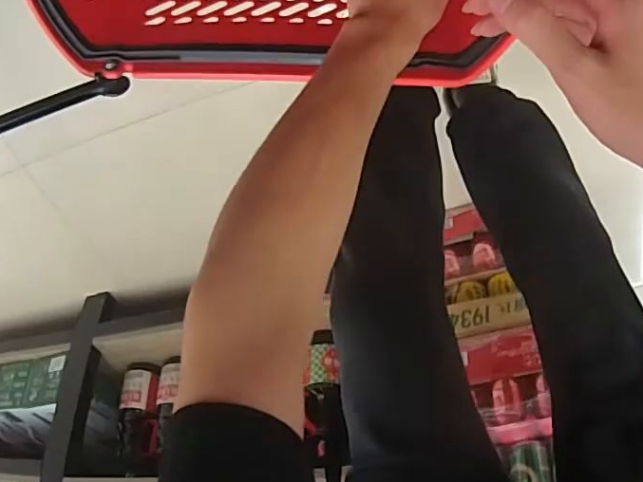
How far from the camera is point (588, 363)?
1.616 ft

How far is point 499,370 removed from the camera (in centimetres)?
84.8

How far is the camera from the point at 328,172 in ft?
1.106

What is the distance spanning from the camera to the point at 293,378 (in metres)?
0.293

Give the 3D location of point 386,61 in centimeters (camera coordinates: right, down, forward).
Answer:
(4.2, -12.3, 38.8)

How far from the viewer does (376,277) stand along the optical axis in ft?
1.729

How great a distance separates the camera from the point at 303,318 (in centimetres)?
31.1

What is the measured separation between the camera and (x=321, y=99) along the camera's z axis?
0.363m

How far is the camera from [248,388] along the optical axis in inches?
10.77

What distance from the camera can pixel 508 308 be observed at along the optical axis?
91.0cm
